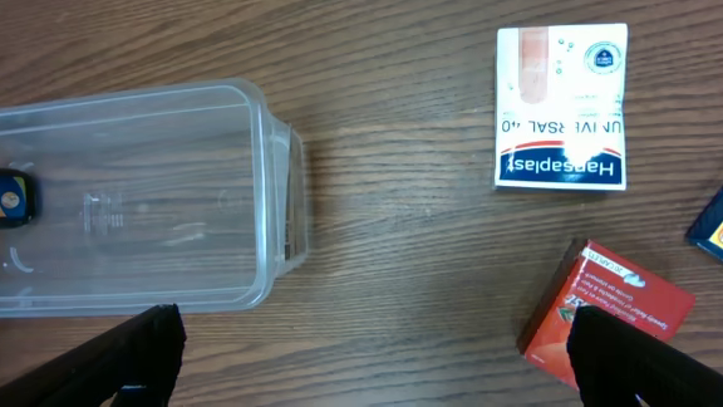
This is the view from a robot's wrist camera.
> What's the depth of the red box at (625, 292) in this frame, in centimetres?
Approx. 25cm.
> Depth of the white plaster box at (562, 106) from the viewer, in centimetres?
Approx. 26cm.
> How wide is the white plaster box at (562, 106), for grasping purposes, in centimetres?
Approx. 8cm.
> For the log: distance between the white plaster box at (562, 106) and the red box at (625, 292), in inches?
Approx. 5in.
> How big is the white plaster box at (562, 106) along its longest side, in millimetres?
Approx. 107mm.
